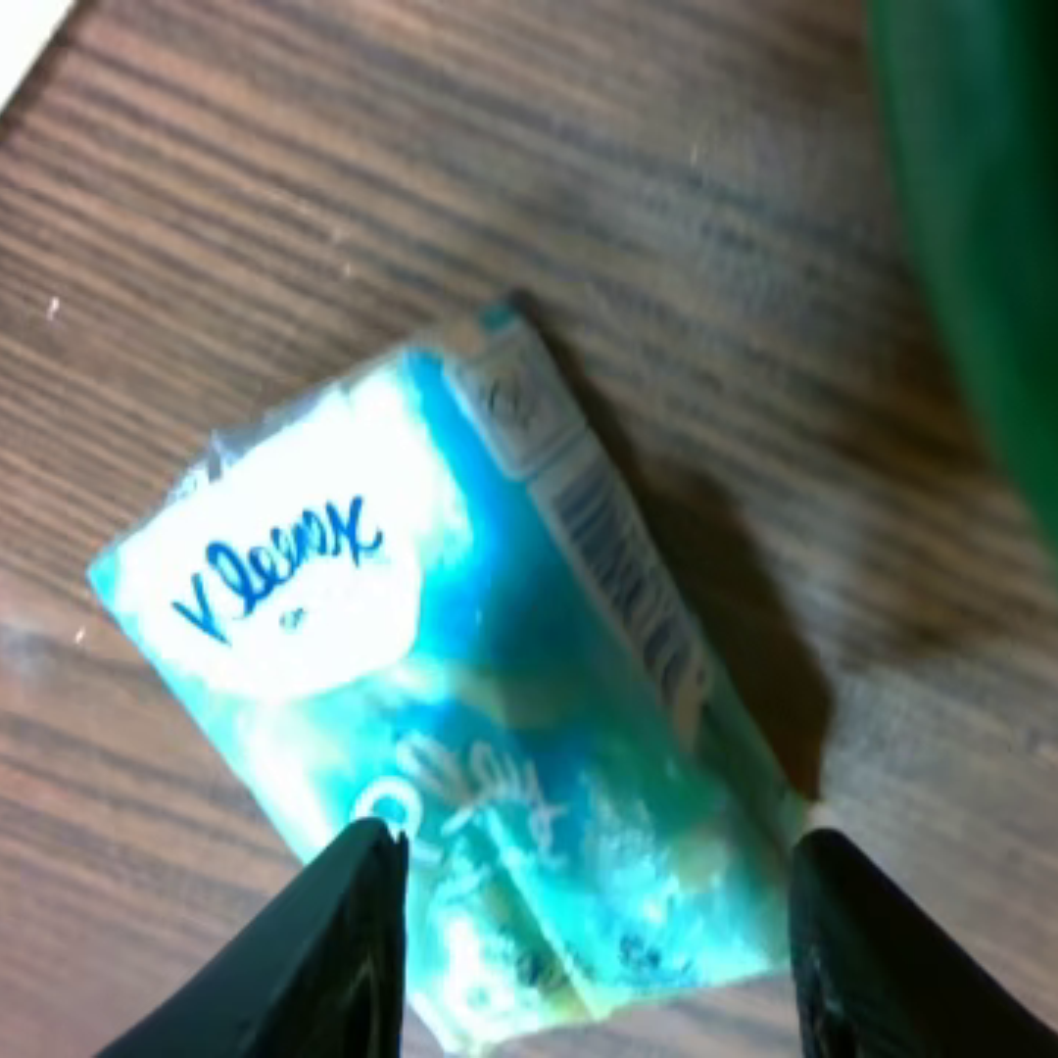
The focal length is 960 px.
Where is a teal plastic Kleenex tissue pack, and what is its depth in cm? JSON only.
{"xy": [392, 601], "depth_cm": 9.5}
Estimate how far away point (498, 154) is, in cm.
10.0
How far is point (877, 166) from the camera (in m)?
0.091
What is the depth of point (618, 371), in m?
0.106
